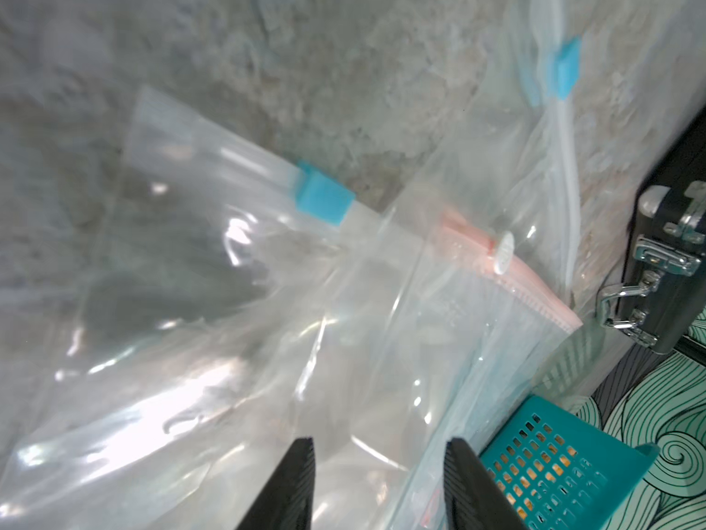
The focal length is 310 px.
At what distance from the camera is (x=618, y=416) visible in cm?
71.6

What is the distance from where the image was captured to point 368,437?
0.526 ft

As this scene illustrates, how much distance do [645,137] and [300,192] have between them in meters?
0.228

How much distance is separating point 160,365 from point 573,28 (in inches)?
6.71

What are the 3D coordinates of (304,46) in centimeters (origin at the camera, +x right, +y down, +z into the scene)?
(-1.0, -4.5, 7.1)

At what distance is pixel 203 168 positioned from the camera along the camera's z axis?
7.2 centimetres

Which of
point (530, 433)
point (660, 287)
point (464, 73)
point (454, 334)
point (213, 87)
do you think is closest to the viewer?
point (213, 87)

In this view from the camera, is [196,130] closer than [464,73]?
Yes

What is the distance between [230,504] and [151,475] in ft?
0.120

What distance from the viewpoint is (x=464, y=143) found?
10.6 centimetres

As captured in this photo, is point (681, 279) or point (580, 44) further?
point (681, 279)

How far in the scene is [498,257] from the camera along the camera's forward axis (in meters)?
0.146

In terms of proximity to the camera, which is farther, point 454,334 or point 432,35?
point 454,334

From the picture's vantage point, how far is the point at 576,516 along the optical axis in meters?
0.249

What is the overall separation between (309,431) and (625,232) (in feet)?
0.976

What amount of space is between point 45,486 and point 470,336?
0.172 meters

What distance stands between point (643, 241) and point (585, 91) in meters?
0.183

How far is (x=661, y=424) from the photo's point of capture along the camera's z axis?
667 mm

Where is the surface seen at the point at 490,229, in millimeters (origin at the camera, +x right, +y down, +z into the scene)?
(62, -15, 137)

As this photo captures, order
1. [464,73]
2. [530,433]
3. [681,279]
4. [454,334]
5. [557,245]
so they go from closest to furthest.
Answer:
[464,73] → [454,334] → [557,245] → [681,279] → [530,433]

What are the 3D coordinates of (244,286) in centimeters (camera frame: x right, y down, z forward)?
(-3.0, 0.6, 9.1)

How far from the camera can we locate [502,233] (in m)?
0.143

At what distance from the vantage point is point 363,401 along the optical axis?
14.4cm
